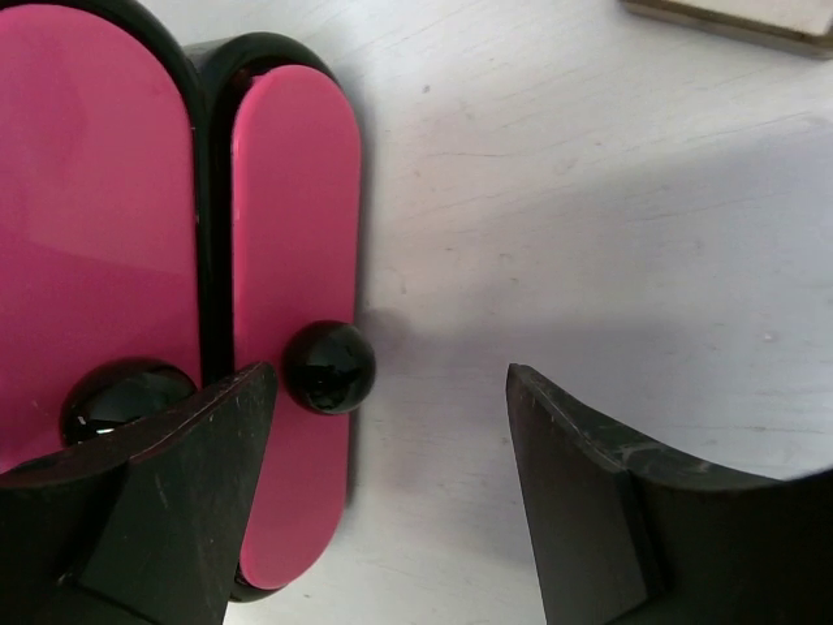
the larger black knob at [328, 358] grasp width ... 0.030 m
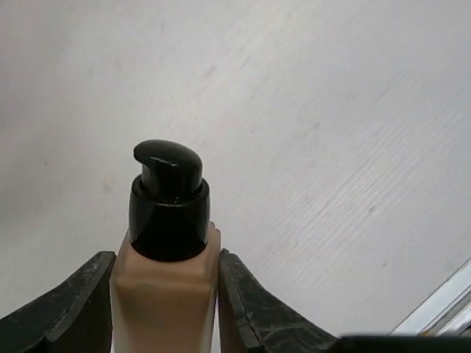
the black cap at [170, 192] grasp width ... 0.022 m
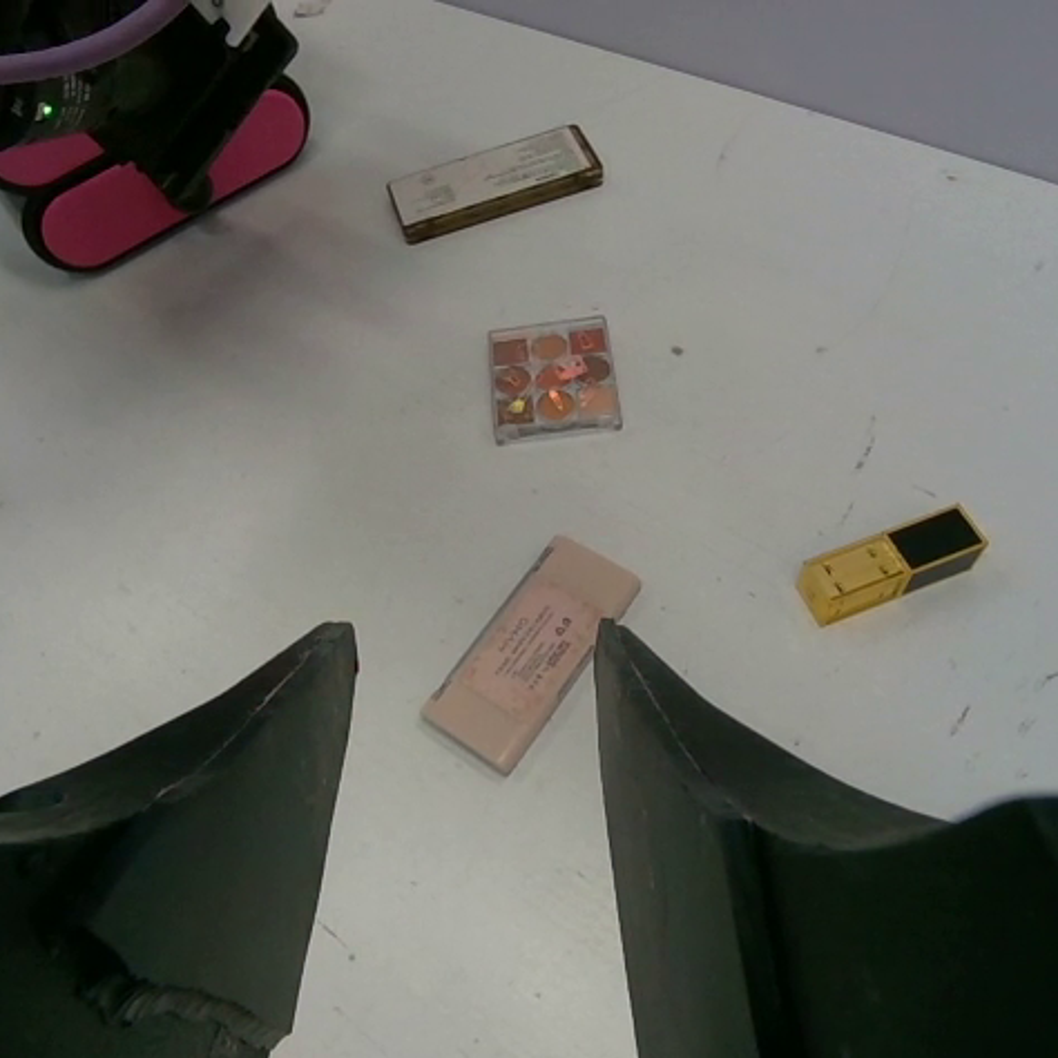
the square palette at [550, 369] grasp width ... 0.065 m
